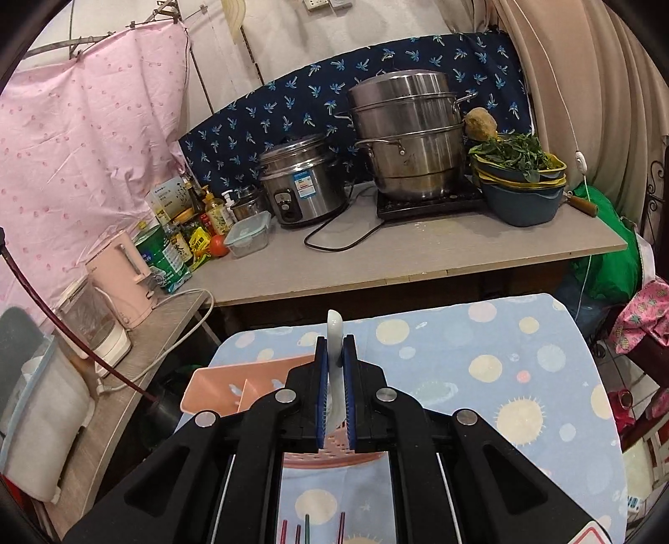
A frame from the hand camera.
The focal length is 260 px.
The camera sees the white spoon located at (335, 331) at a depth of 4.6 in.
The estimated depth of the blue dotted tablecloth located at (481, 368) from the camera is 11.7 in.
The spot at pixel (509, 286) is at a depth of 22.4 in.
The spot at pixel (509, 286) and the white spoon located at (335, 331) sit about 25.1 in from each other.
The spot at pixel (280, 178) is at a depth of 27.6 in.
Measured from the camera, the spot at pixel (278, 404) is 2.7 in away.
